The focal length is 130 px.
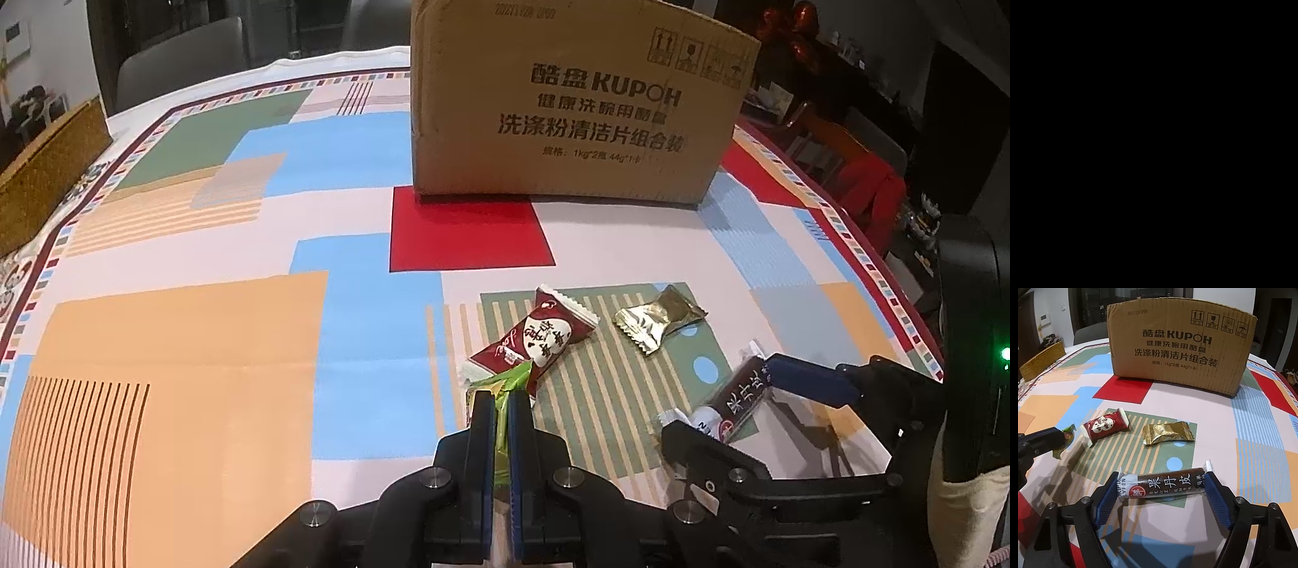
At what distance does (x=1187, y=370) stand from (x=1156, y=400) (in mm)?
71

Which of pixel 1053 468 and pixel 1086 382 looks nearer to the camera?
pixel 1053 468

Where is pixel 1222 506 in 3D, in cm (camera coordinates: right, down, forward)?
(4.1, 4.9, 6.5)

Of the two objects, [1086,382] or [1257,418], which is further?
[1086,382]

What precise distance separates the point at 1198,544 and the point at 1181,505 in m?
0.045

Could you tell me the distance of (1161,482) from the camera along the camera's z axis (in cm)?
10.2

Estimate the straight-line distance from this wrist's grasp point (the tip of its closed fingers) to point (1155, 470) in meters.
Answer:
0.010

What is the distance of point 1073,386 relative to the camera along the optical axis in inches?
9.76

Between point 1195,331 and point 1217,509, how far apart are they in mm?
204

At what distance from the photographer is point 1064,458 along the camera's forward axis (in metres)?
0.139

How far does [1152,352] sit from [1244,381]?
22.8 centimetres

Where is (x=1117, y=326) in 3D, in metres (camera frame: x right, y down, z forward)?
(-0.066, -0.165, 0.161)

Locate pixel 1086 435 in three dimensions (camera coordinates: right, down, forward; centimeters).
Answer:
(-9.0, 0.8, 15.0)

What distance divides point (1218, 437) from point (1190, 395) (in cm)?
8.7

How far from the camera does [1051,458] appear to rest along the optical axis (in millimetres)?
137

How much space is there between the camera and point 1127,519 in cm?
9.9

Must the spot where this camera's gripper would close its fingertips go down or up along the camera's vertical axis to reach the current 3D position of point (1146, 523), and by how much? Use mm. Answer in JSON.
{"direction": "down", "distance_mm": 41}

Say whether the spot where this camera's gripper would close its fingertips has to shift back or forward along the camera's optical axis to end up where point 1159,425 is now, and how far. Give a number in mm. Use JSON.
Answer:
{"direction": "forward", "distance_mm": 30}

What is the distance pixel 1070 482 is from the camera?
119mm

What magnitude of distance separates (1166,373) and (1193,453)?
141 millimetres

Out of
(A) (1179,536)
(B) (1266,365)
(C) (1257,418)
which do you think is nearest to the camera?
(A) (1179,536)

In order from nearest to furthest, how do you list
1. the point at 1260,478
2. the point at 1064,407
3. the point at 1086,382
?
the point at 1260,478 < the point at 1064,407 < the point at 1086,382

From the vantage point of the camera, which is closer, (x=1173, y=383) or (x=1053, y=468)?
(x=1053, y=468)

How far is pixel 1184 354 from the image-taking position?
175mm

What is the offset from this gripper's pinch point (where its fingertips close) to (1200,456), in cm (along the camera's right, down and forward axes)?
(4.1, -1.3, 1.3)

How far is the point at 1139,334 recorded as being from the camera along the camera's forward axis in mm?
168

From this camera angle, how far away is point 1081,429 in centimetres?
15.6
